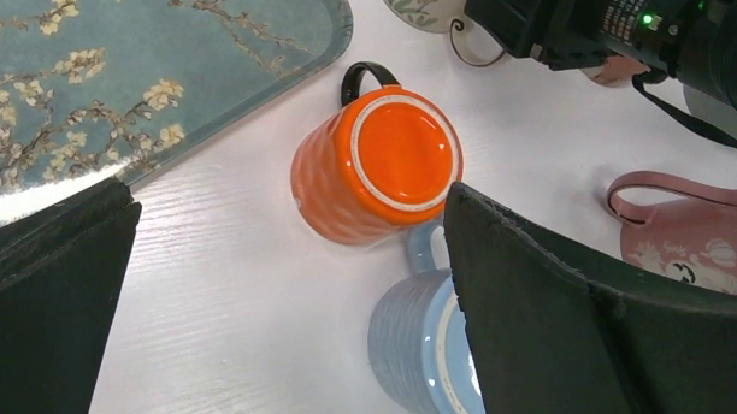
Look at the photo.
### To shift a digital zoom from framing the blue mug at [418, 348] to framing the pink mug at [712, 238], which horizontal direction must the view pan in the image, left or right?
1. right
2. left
1

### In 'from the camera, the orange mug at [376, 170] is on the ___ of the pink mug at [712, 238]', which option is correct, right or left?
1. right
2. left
2

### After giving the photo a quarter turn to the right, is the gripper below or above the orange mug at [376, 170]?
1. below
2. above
2

